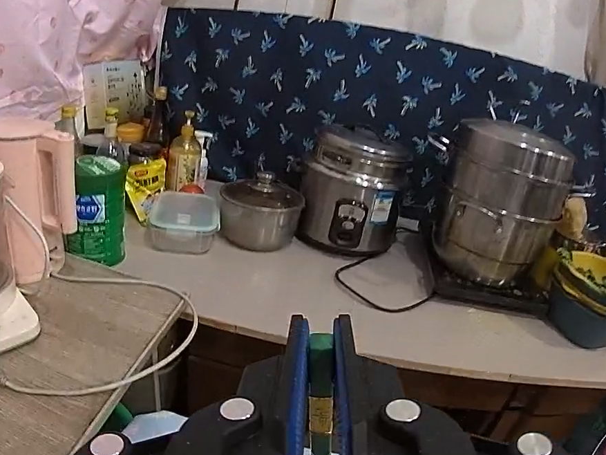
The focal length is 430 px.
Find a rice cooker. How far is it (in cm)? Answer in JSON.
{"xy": [355, 174], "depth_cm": 89.7}
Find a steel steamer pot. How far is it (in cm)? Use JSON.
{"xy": [509, 177], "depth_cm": 76.6}
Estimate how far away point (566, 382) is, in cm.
65.5
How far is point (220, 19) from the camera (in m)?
1.069
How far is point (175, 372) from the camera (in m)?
0.857
